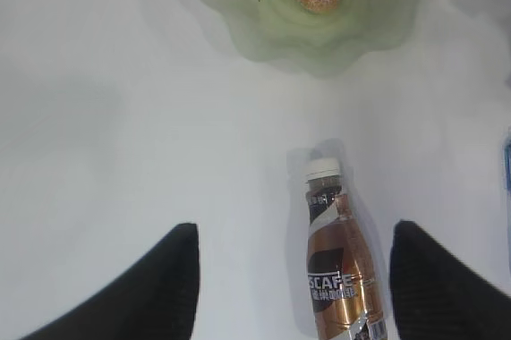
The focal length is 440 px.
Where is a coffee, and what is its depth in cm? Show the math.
Position in the image: (345, 294)
Edge pixels: (306, 263), (371, 253)
Span in the image = sqrt((371 - 306)^2 + (263 - 253)^2) = 66 px
Physical span: about 5.6 cm
Distance from the camera = focal length * physical span / span in the image = 440 * 5.6 / 66 = 37.3 cm
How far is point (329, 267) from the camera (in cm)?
36.3
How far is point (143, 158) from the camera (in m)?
0.43
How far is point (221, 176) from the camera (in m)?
0.43
